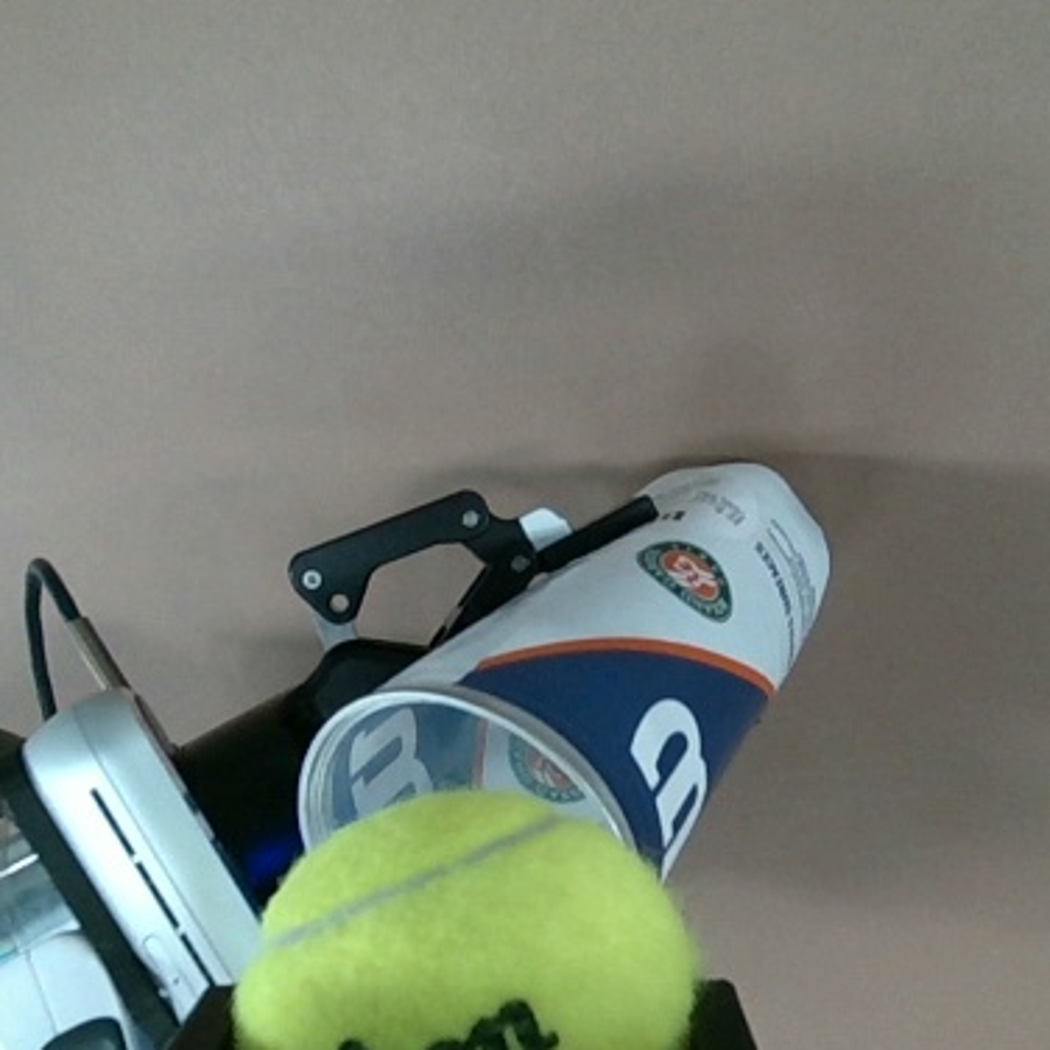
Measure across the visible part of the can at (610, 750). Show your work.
True size ≈ 6.9 cm
Edges: (505, 607), (680, 846)
Size in the image = √((680 − 505)² + (846 − 607)²) = 296 px
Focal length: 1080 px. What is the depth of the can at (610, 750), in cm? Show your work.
Depth = focal length × true size / size in the image = 1080 × 6.9 / 296 = 25.2 cm
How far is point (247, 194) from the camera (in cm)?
40.8
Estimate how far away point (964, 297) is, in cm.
32.4
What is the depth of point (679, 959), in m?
0.146
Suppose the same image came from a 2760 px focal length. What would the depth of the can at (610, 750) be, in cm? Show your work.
Depth = focal length × true size / size in the image = 2760 × 6.9 / 296 = 64.3 cm
